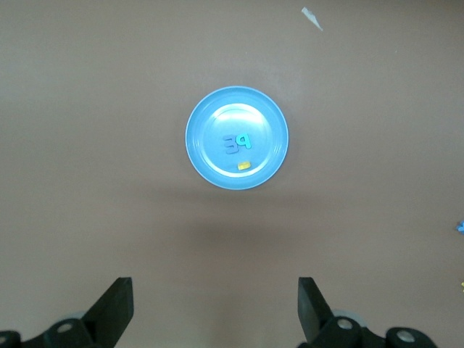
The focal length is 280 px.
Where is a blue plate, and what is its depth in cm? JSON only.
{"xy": [237, 130], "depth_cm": 55.2}
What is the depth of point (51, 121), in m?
0.57
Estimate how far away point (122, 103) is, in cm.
55.8
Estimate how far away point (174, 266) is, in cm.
61.0
